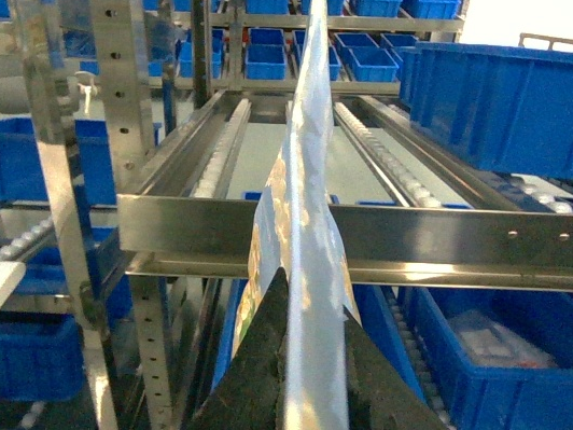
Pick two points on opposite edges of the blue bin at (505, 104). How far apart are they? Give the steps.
Actual size ≈ 17.2 cm
Opposite edges: (501, 171), (509, 48)
Size in pixels = √((509 − 501)² + (171 − 48)²) = 123 px
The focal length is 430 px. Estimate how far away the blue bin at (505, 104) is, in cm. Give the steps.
Depth = focal length × actual size / size in pixels = 430 × 17.2 / 123 = 60.1 cm
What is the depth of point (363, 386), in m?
0.065
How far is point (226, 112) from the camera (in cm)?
119.5
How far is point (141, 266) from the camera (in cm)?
50.9
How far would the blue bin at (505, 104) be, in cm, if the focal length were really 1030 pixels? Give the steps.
Depth = focal length × actual size / size in pixels = 1030 × 17.2 / 123 = 144.0 cm
